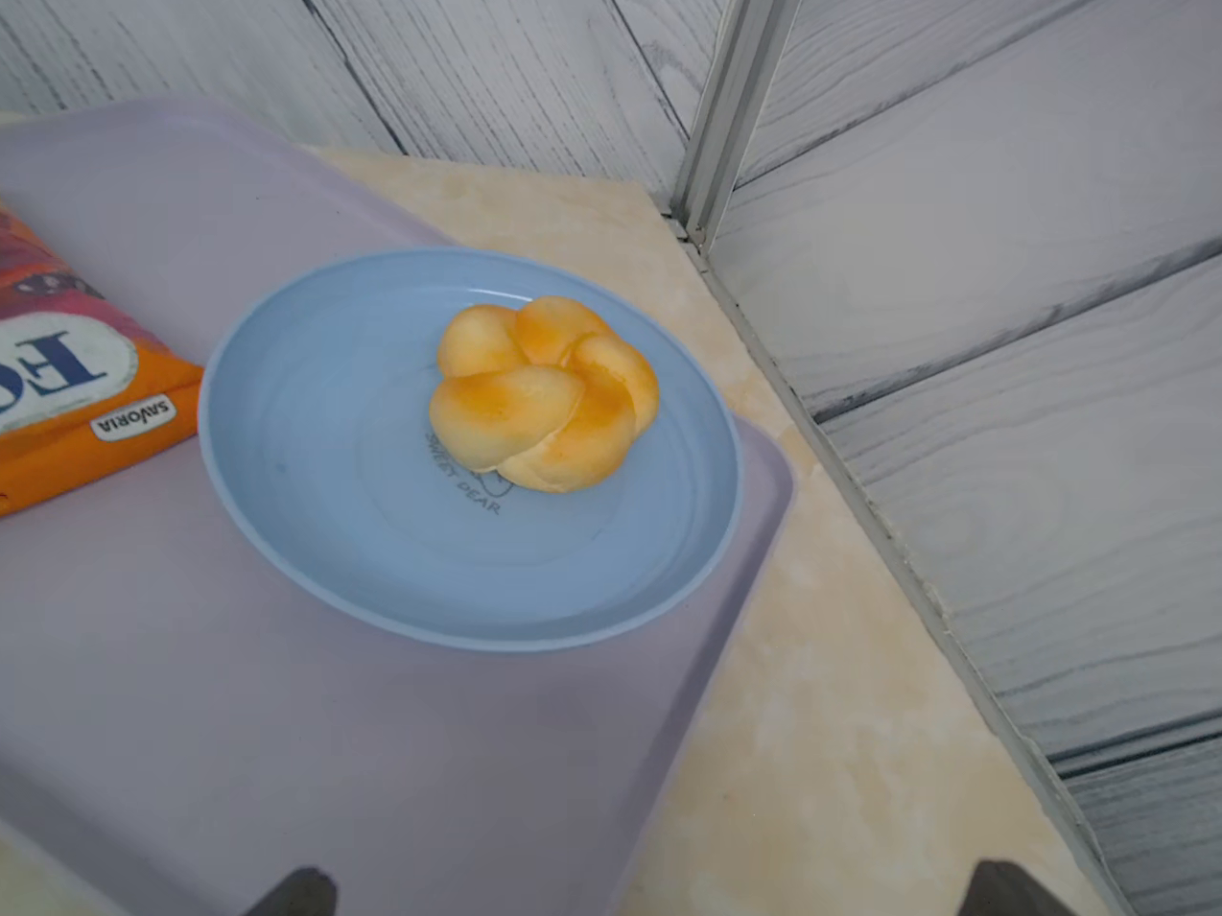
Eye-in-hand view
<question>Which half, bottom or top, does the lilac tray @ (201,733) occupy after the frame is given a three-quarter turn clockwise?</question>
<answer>bottom</answer>
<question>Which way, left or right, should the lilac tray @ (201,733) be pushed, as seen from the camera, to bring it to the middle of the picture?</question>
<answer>right</answer>
